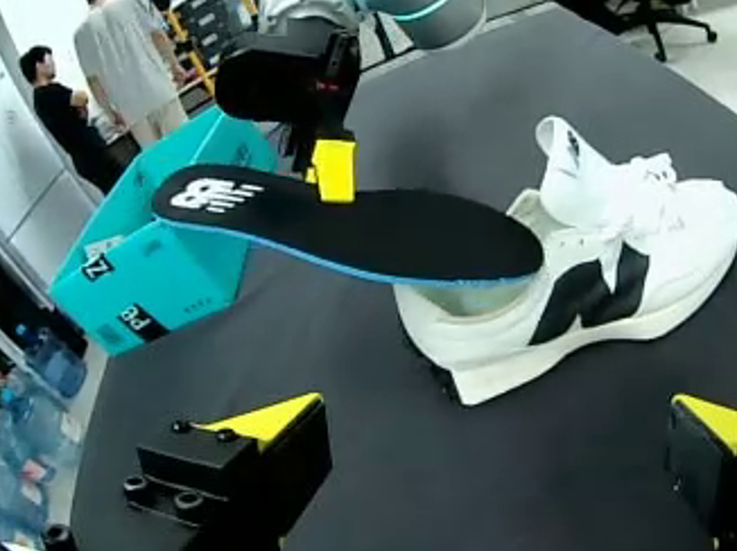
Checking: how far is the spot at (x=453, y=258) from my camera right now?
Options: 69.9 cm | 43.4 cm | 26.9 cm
26.9 cm
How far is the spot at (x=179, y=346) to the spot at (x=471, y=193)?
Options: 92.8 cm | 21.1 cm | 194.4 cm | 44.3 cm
44.3 cm
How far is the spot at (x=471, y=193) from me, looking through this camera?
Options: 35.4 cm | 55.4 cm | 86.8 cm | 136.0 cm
55.4 cm
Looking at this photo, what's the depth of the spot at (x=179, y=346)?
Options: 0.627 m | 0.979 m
0.627 m
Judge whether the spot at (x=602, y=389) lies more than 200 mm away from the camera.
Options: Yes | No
Yes
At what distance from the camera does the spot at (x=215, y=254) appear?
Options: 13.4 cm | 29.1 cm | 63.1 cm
63.1 cm
